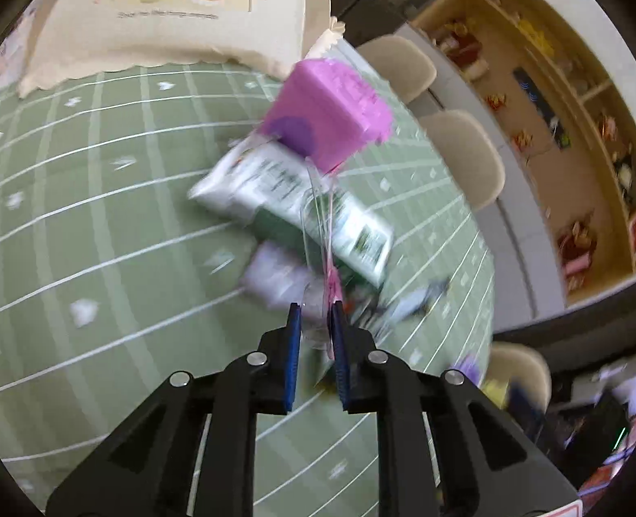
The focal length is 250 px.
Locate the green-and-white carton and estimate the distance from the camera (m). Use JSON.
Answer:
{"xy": [300, 203], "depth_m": 0.171}

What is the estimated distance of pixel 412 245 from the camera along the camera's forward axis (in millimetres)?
297

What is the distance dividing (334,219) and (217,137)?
0.123m

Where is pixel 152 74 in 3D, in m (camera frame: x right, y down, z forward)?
(-0.166, -0.184, 0.158)

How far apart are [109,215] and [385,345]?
0.247m

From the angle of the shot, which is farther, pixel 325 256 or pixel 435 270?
pixel 435 270

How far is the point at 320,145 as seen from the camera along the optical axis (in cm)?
16.7

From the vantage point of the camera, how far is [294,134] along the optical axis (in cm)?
17.0

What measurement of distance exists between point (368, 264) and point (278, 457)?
0.159 metres

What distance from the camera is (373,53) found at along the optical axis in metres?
0.829

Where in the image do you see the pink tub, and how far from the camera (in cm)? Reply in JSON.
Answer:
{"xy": [329, 112], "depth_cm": 14.4}

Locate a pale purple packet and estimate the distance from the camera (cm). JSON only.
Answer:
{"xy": [275, 276], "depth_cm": 16.8}

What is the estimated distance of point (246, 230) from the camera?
0.579 ft

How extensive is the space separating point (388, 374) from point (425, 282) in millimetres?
249

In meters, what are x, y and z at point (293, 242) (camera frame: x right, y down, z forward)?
(-0.016, -0.010, 0.163)

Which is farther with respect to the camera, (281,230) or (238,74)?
(238,74)

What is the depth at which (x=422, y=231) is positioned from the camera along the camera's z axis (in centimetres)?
32.4

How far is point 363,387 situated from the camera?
6.7cm

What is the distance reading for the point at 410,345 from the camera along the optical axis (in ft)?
0.787

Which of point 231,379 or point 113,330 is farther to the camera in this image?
point 113,330
